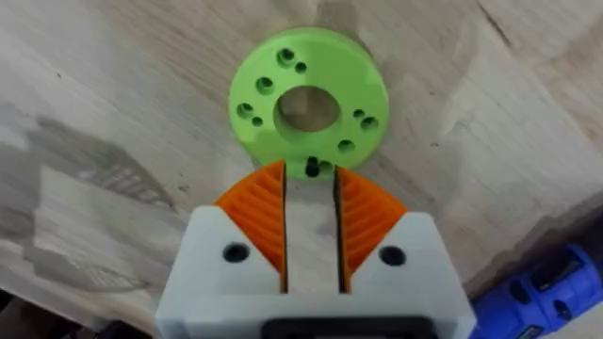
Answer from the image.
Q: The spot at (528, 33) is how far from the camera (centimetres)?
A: roughly 17.5 centimetres
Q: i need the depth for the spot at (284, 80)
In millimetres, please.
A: roughly 178 millimetres
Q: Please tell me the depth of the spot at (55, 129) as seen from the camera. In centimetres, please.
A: roughly 22.8 centimetres
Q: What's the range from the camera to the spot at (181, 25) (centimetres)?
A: roughly 18.5 centimetres
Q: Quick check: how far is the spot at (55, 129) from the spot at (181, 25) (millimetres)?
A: roughly 119 millimetres
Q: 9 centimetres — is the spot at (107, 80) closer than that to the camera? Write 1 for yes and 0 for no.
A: 0
